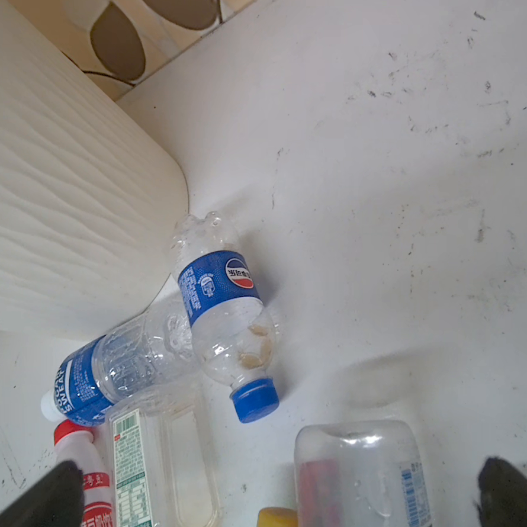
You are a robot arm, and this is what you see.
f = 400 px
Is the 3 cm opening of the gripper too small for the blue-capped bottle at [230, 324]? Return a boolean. True
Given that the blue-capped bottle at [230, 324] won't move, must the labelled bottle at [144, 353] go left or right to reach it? Right.
